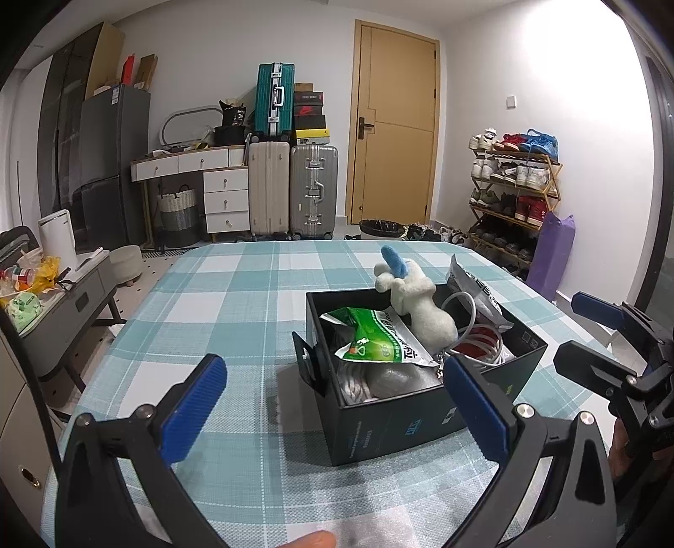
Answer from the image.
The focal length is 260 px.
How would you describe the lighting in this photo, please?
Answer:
Bright, even indoor lighting.
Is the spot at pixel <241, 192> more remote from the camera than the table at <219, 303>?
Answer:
yep
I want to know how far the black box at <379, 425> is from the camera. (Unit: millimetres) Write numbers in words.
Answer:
one hundred twenty-six millimetres
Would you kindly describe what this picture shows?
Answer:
Black gripper jaws with blue pads reach over a checked tablecloth toward a black box holding a plush toy, packets and cables, with suitcases, a door and a shoe rack in the background.
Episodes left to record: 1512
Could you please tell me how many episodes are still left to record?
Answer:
There are 1512 episodes left to record.
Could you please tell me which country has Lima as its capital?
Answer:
Lima is the capital of Peru.
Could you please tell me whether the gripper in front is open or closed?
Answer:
It is open.
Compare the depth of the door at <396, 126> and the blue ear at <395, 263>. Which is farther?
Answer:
the door
